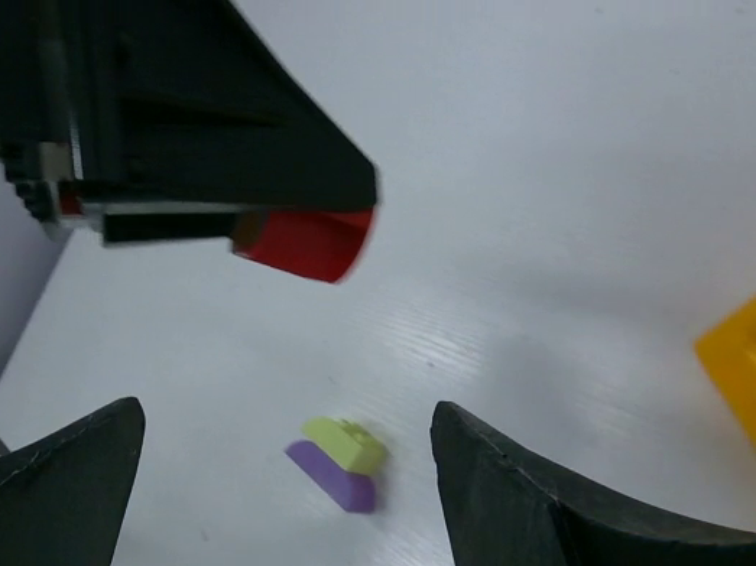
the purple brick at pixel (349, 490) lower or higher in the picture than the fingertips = lower
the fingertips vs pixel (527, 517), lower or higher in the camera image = higher
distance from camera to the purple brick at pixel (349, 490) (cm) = 35.3
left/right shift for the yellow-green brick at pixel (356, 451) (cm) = right: 3.7
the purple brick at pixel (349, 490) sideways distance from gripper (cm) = right: 3.2
